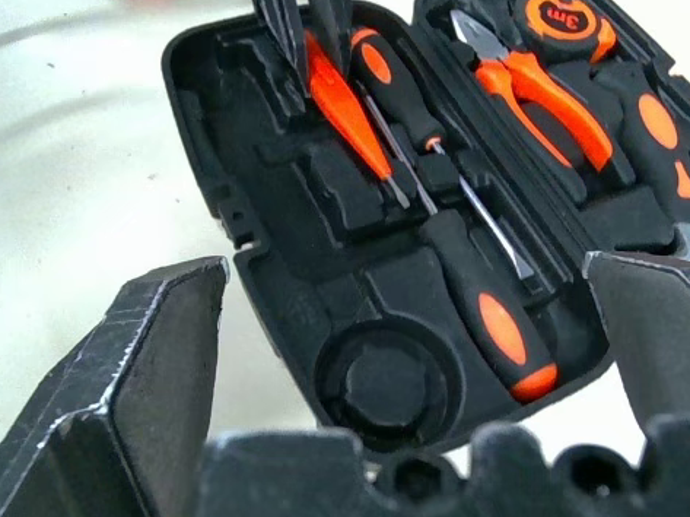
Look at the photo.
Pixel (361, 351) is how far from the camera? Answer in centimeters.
Roughly 22.8 centimeters
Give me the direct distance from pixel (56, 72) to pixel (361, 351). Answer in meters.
Roughly 0.227 meters
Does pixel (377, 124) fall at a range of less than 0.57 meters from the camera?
Yes
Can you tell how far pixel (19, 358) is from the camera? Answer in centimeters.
Roughly 22.6 centimeters
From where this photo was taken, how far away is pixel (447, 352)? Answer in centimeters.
Roughly 22.8 centimeters
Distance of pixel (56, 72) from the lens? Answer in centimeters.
Roughly 31.0 centimeters
